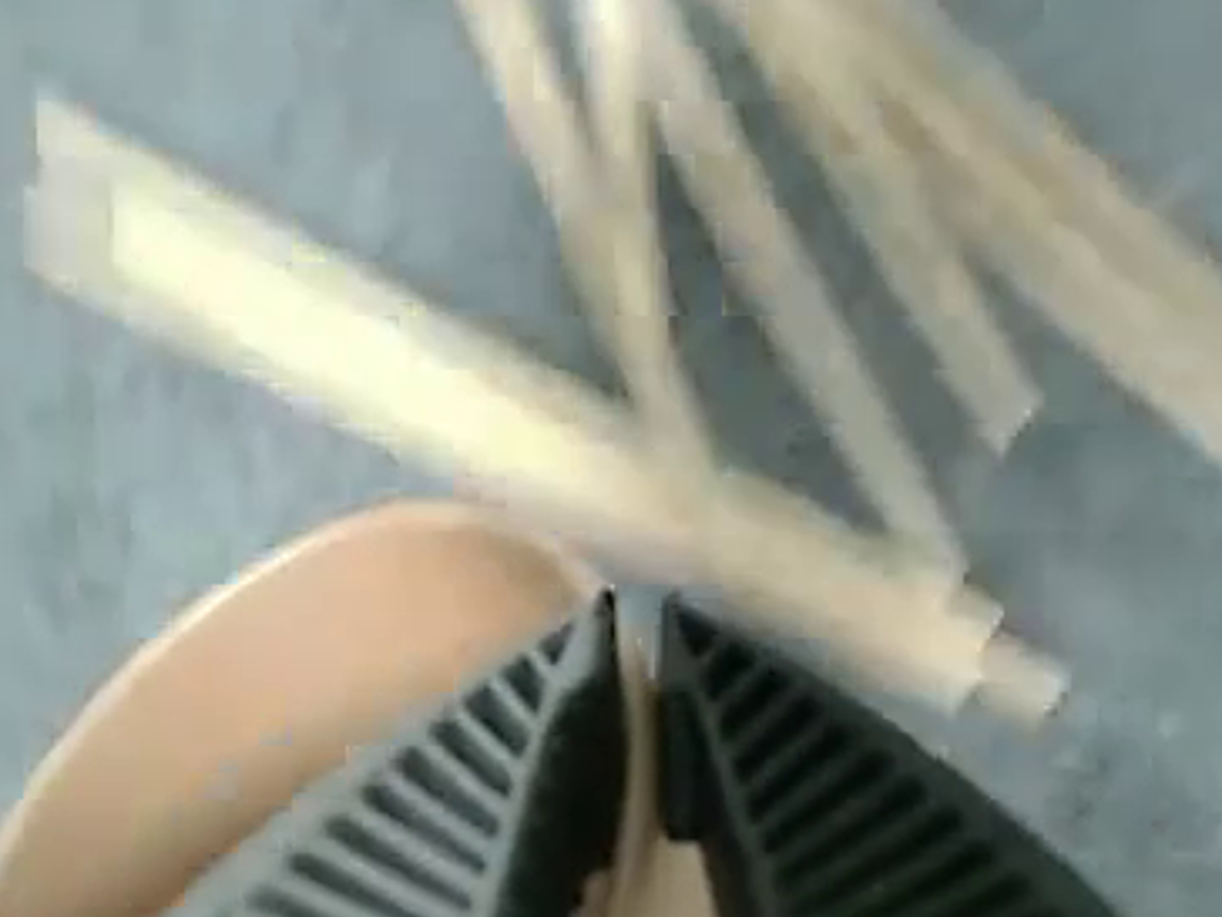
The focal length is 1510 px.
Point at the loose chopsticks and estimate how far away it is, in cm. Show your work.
Pixel: (471, 408)
Edges: (35, 180), (1044, 714)
Apparent size = √((1044 − 35)² + (714 − 180)²) = 1142 px
Real size ≈ 21.1 cm
Distance from the camera = focal length × real size / apparent size = 1510 × 21.1 / 1142 = 27.9 cm
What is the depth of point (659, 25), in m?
0.279
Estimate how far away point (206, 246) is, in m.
0.282
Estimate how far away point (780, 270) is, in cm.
28.0
